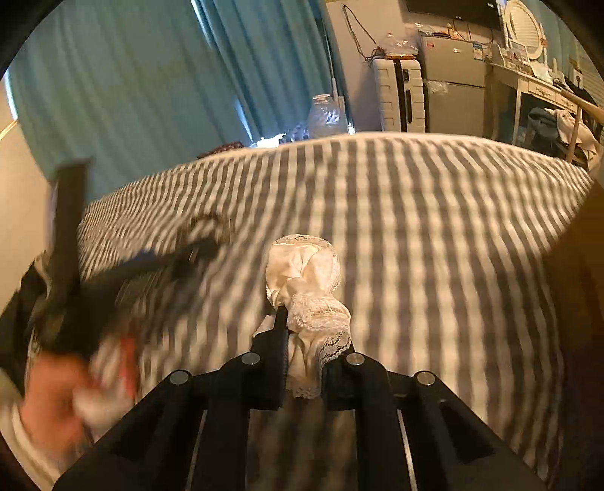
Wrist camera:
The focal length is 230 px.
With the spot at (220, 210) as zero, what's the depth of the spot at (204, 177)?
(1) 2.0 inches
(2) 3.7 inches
(1)
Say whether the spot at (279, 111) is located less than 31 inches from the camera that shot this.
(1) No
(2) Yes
(1)
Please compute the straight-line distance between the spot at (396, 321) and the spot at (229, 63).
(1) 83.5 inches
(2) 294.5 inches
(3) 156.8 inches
(1)
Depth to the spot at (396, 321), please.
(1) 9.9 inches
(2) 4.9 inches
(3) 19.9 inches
(2)
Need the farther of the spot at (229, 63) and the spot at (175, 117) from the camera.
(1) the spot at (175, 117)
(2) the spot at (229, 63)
(2)
